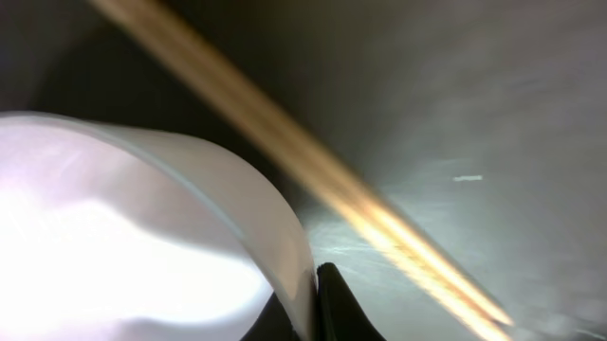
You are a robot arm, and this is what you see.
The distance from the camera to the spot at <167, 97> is 11.5 cm.
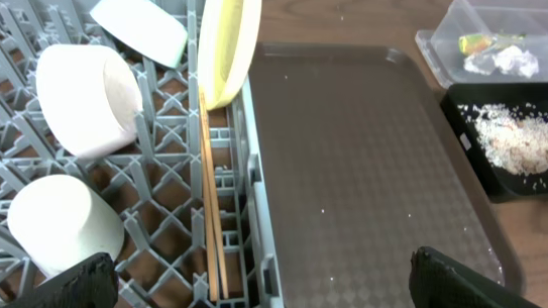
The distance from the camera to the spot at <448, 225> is 41.4 cm.
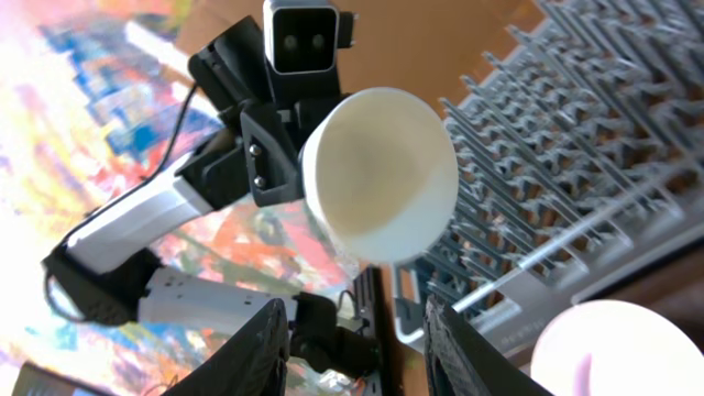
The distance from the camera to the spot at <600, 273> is 30.9 cm.
